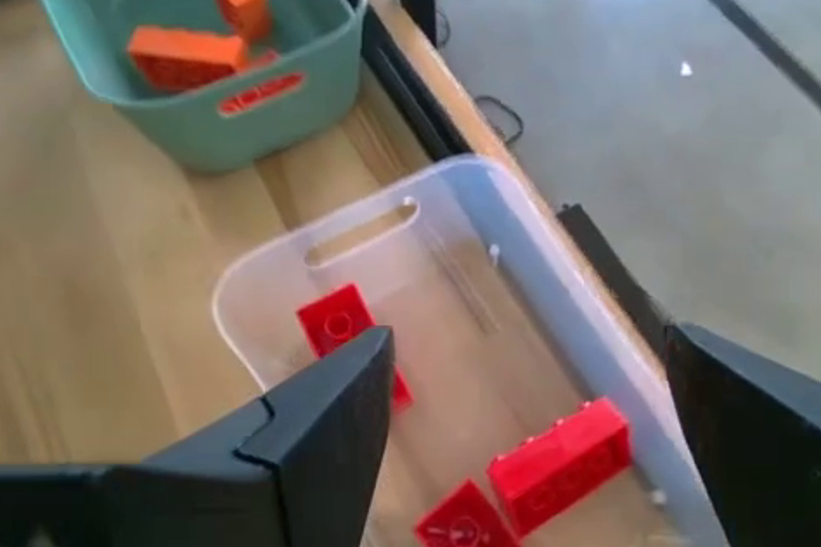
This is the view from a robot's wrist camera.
**Question:** remaining gripper advance to the red block at <567, 459>? Tell me briefly.
**Answer:** About 10 centimeters, forward only.

**Question:** does the tool need to go right to center on the red block at <567, 459>
**Answer:** Yes

**Question:** How much up or down, in end-effector terms, separates the jaws' aim from the red block at <567, 459>? Tell me briefly.
**Answer:** 11 centimeters down.

